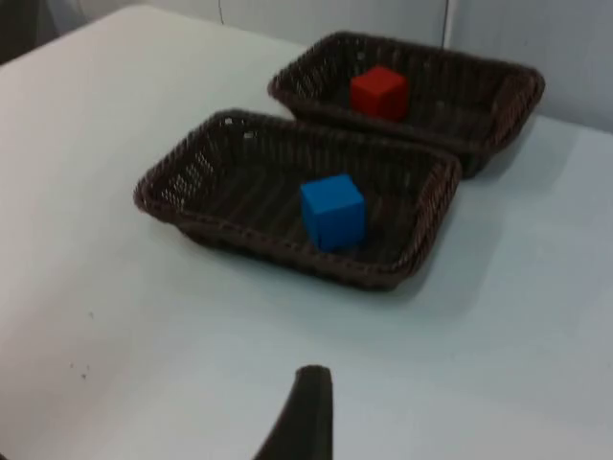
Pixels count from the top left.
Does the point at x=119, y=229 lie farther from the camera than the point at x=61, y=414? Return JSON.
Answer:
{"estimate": true}
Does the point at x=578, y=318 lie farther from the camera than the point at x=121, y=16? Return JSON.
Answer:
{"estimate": false}
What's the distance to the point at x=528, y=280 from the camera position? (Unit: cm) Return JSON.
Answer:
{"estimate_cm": 54.5}
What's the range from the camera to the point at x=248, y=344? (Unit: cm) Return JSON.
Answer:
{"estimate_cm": 50.7}
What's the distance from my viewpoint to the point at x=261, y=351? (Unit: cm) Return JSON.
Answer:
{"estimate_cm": 50.1}
